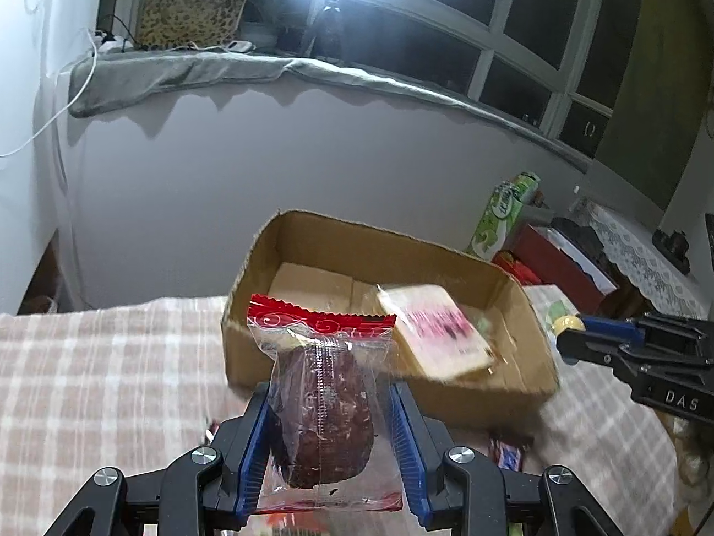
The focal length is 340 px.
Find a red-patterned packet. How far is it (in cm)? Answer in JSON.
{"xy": [328, 436], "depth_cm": 9.7}
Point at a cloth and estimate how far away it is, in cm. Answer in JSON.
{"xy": [65, 408], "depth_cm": 18.2}
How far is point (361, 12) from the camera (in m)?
0.989
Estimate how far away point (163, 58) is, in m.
0.412
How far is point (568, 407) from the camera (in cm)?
28.5
